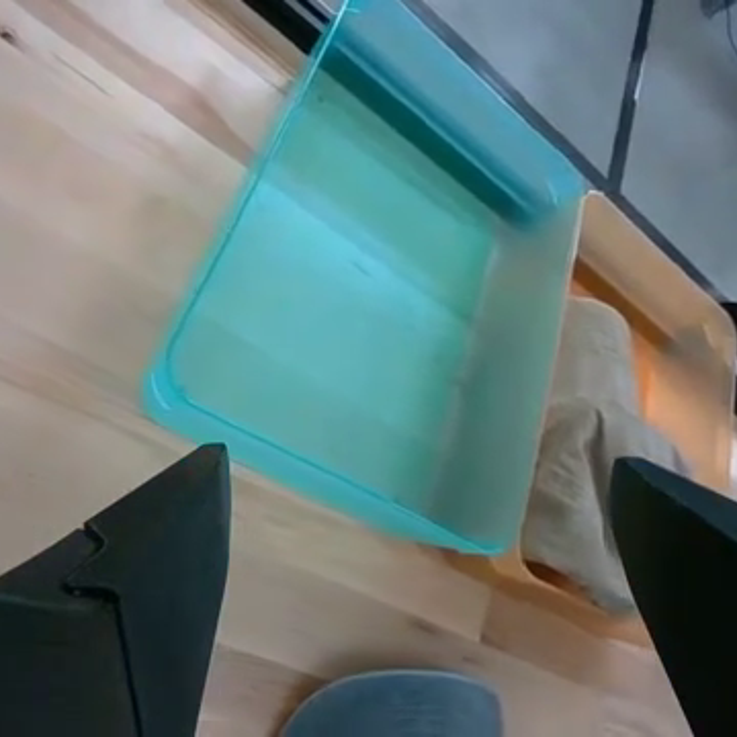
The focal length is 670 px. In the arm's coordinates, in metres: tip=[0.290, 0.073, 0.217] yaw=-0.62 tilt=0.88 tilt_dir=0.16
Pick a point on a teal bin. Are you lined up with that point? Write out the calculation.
Teal bin: at (363, 349)
Spot straight below the gripper: (77, 513)
Gap right in the picture ≈ 0.141 m
Gap up in the picture ≈ 0.093 m
Picture right, in the arm's axes = (cos(yaw), sin(yaw)) = (cos(-0.62), sin(-0.62)) = (0.814, -0.581)
Picture up, in the arm's axes = (-sin(yaw), cos(yaw)) = (0.581, 0.814)
Move = gap right × picture right + gap up × picture up = 0.141 × (0.814, -0.581) + 0.093 × (0.581, 0.814) = (0.169, -0.006) m
New position = tip + move = (0.290, 0.073) + (0.169, -0.006) = (0.459, 0.067) m
Length of the move = √(0.169² + (-0.006)²) = 0.169 m
Lined up (within 0.02 m)? 0.169 ≥ 0.02, so no
